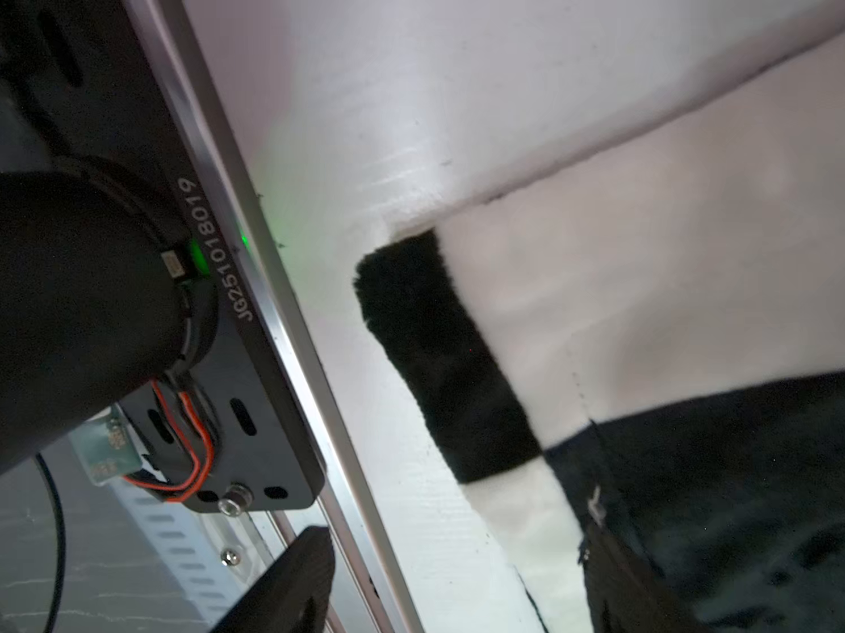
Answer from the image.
> how far in front of the tool tip is the cloth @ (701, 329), along the approach
Reply in plain English.
Estimated 37 mm.
> For alignment with the cloth, what lateral step should the arm take? Reply in plain English.
72 mm to the right to line up with the cloth.
